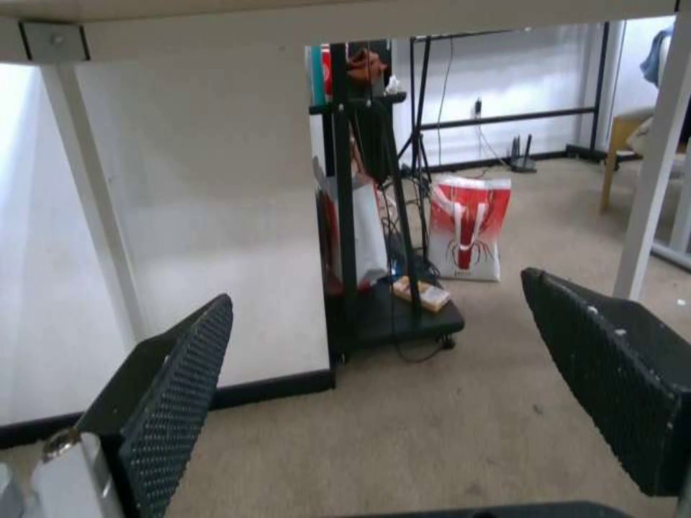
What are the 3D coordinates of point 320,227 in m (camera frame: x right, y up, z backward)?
(-0.085, 0.089, -1.147)

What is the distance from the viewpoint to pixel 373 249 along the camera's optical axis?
1.121 meters

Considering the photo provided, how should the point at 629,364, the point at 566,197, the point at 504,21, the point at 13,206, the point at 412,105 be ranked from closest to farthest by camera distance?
the point at 629,364 → the point at 504,21 → the point at 13,206 → the point at 566,197 → the point at 412,105

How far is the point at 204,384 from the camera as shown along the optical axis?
0.096 meters

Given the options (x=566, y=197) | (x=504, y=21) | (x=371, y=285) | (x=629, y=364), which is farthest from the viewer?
(x=566, y=197)

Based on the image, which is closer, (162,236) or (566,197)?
(162,236)

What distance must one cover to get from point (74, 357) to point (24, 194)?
312 millimetres

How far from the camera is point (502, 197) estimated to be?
1.296 metres

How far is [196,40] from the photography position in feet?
1.932

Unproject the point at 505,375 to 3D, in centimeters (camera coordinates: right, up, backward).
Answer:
(44.1, -23.3, -96.5)

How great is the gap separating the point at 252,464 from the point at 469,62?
278.2 centimetres

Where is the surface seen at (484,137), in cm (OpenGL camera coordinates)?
(117.2, 80.5, -295.2)

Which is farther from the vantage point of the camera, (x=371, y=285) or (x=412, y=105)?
(x=412, y=105)

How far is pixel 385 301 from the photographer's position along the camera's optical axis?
1.162 meters

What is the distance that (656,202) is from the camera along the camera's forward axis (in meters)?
0.815

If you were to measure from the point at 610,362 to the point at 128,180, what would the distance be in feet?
2.874

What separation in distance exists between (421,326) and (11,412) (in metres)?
1.097

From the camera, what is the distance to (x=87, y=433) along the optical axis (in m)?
0.065

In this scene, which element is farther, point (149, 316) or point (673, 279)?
point (673, 279)

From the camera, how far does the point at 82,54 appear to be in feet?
1.866

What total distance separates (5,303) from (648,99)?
12.253ft

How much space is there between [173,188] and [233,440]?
0.473 m

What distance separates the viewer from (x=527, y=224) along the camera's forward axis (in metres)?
1.863
